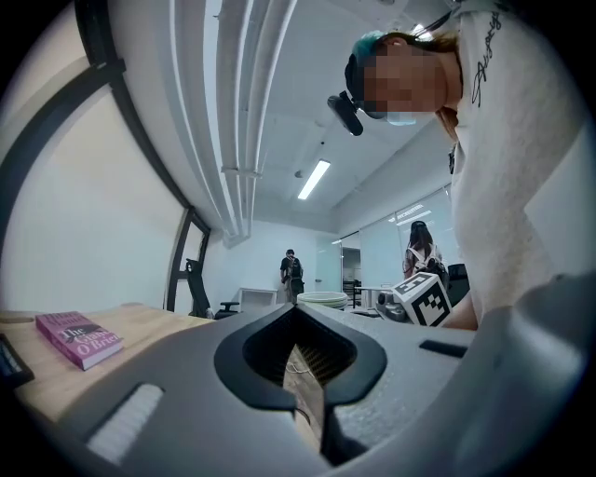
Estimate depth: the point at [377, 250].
approx. 2.85m
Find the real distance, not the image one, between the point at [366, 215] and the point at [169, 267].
approx. 3.93m
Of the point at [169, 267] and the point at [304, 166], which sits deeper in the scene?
the point at [304, 166]
